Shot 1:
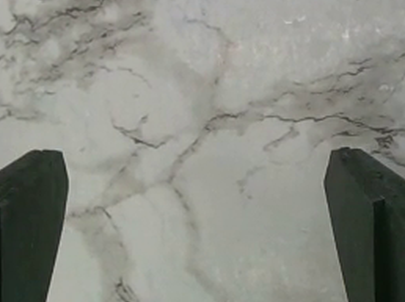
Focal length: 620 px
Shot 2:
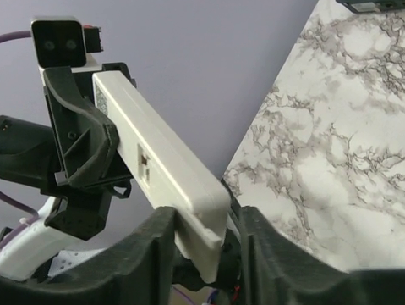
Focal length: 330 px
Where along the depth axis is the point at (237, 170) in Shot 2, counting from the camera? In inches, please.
28.1 inches
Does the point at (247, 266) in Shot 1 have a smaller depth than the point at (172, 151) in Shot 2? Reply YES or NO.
NO
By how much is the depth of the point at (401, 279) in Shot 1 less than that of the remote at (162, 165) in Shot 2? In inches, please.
2.3 inches
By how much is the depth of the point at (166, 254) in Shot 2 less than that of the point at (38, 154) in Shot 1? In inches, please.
0.8 inches
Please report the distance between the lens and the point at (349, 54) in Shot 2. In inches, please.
20.4 inches
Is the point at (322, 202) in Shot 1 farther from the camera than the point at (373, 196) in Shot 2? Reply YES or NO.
NO
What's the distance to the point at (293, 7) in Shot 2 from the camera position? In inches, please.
27.9 inches
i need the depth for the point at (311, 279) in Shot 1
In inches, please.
8.9 inches
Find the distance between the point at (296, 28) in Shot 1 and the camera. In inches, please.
8.6 inches
